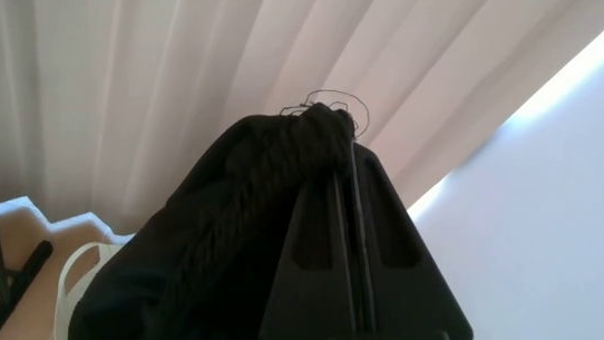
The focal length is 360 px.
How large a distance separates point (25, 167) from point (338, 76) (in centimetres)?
95.9

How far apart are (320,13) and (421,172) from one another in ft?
1.733

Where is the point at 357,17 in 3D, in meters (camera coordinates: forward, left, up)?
(0.699, -0.107, 0.297)

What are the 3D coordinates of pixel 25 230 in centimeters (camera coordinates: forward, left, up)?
(114.5, 86.1, -18.7)

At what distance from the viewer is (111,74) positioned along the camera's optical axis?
0.842m

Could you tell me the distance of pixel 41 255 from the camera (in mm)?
1098

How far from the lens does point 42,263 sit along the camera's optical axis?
108.8cm

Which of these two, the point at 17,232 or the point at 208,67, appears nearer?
the point at 208,67

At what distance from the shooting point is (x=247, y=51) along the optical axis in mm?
761

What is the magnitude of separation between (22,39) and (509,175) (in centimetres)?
111.0

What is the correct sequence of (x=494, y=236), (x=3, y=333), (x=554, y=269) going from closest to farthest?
(x=554, y=269) → (x=494, y=236) → (x=3, y=333)

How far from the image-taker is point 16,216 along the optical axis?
3.801ft

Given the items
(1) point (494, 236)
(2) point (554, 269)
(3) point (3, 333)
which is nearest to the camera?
(2) point (554, 269)

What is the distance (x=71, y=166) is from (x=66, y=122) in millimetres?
169

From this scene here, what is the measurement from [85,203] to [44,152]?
235mm

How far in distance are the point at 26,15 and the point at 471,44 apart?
911mm

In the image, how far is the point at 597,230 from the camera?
603 mm

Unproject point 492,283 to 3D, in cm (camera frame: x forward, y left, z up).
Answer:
(75.3, -40.0, -23.9)

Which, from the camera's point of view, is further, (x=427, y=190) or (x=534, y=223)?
(x=427, y=190)

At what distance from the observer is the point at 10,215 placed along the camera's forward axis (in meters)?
1.154

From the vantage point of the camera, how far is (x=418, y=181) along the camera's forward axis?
1033 millimetres

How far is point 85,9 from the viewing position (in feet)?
2.404

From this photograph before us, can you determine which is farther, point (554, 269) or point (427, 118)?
point (427, 118)
